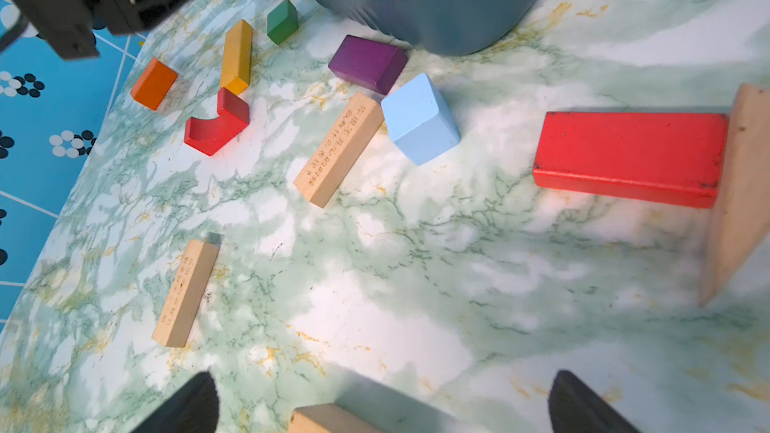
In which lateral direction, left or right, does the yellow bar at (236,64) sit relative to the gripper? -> Left.
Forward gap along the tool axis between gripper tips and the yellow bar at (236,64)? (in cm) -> 30.2 cm.
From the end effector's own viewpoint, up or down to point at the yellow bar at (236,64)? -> Up.
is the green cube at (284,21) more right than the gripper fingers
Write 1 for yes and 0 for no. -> 0
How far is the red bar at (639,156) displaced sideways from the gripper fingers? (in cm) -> 10.0 cm right.
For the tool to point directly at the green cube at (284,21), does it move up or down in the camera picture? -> Up.
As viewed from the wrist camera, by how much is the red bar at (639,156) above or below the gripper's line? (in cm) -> 4.2 cm up.
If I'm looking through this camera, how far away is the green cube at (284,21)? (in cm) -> 32.6 cm.
